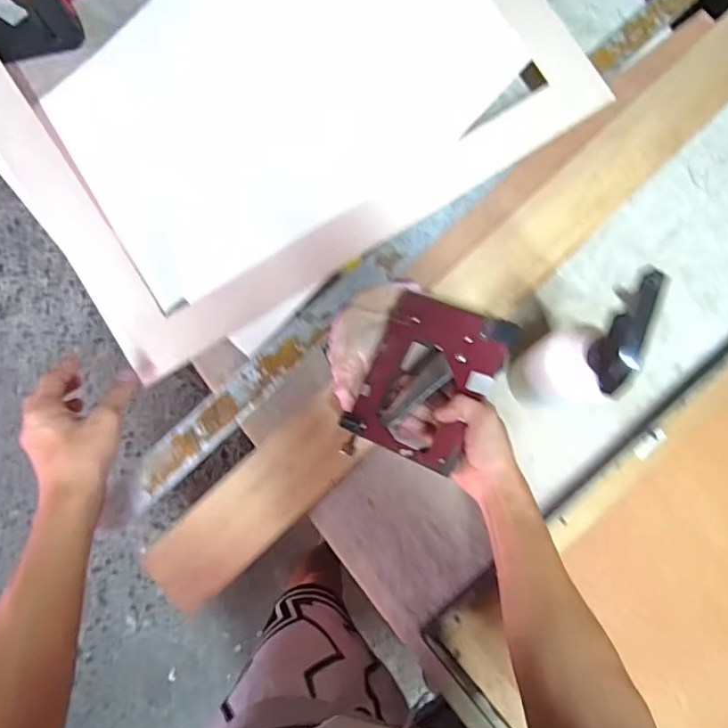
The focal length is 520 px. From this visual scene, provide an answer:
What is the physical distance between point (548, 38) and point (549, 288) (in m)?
0.273

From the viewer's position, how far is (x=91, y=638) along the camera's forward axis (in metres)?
1.295

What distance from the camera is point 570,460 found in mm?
547

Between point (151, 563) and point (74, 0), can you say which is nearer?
point (151, 563)

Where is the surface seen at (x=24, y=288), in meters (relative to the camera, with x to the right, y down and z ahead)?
(-0.872, -0.196, 1.468)

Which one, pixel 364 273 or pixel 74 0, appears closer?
pixel 364 273

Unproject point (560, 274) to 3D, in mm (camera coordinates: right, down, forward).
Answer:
(228, -103, 585)

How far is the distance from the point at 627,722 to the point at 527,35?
0.649 m

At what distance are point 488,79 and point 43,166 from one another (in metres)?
0.484

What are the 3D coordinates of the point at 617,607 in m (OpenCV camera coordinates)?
(0.265, 0.254, 0.518)

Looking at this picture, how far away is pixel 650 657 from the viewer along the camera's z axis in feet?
1.665

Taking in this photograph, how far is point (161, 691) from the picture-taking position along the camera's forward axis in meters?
1.288

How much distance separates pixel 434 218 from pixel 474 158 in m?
0.081

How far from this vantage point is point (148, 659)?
129.9 centimetres

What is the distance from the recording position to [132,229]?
586 millimetres

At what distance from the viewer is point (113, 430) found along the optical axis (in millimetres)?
441

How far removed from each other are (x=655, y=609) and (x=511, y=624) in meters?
0.219

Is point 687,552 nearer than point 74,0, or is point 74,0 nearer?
point 687,552

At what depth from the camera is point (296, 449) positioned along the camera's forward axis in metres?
0.571

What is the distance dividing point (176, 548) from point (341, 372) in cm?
25.5

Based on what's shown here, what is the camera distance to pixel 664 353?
1.845ft
